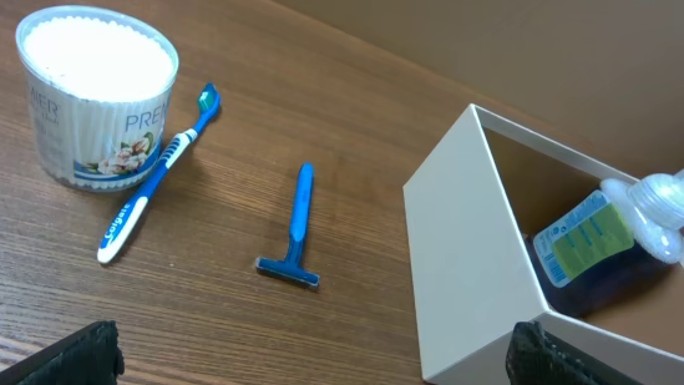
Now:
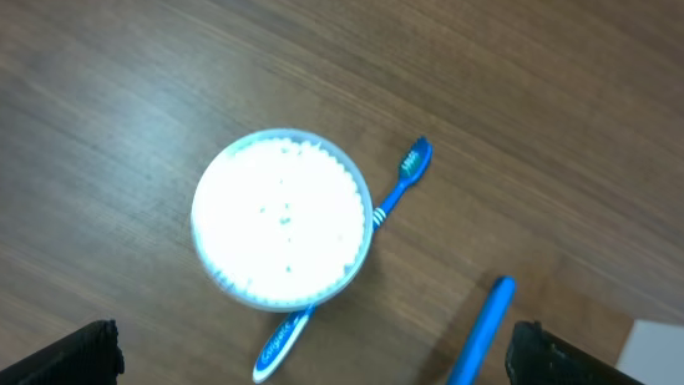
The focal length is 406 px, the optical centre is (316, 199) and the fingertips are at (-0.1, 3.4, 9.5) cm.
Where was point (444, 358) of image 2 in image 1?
[280, 225]
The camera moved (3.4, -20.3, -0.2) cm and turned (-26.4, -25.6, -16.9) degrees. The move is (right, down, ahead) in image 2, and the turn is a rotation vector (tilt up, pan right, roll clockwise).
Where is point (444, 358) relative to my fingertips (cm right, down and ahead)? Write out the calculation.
Match in image 1: (280, 225)
Lens distortion: small
With the camera's turn undone = (280, 225) rotated by (26.4, 25.6, 16.9) degrees = (498, 40)
Parallax in y = 40 − 358 = -318 px
Pixels from centre = 40 − 199 = -159 px
Depth = (focal length × move down − pixels from centre × move ahead) / parallax = (406 × (-20.3) − (-159) × (-0.2)) / (-318) = (-8241.8 − 31.8) / (-318) = -8273.6 / (-318) = 26.0 cm
Right of the camera = (x − centre x) × depth / focal length = (444 − 316) × 26.0 / 406 = 8.2 cm
Down from the camera = (y − centre y) × depth / focal length = (358 − 199) × 26.0 / 406 = 10.2 cm
Offset = (right, down, depth) − fingertips = (8.2, 10.2, 26.0) − (-0.1, 3.4, 9.5) = (8.3, 6.8, 16.5) cm
Between the fingers? no
